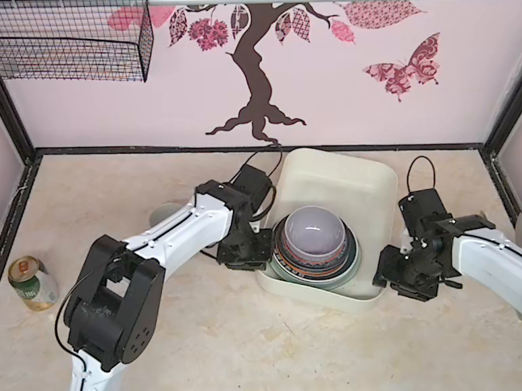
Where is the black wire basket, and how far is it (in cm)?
(7, 26), 95.3 cm
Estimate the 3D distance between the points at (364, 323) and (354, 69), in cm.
56.2
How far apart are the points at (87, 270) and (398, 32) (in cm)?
82.9
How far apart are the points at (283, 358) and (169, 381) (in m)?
0.210
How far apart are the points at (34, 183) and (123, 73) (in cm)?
45.0
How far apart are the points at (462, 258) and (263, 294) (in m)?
0.430
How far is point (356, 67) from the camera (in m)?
1.113
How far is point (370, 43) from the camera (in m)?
1.067
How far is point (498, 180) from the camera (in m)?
1.229
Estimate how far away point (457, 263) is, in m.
0.655
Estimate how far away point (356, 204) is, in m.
1.111
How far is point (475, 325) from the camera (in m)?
0.942
